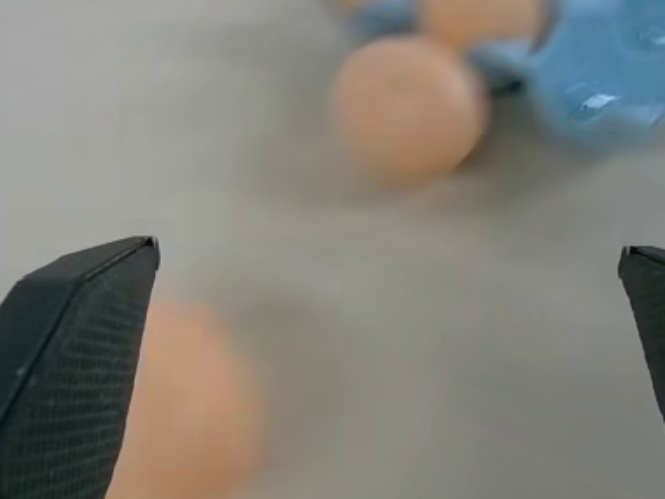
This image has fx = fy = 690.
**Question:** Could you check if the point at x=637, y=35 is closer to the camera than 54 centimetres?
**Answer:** yes

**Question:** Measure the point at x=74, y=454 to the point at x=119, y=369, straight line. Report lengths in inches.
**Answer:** 0.6 inches or so.

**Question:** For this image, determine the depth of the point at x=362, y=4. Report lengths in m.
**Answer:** Roughly 0.235 metres from the viewpoint.

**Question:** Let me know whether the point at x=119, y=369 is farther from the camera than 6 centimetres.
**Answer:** yes

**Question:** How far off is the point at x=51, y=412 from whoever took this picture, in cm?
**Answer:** Estimated at 6.7 centimetres.

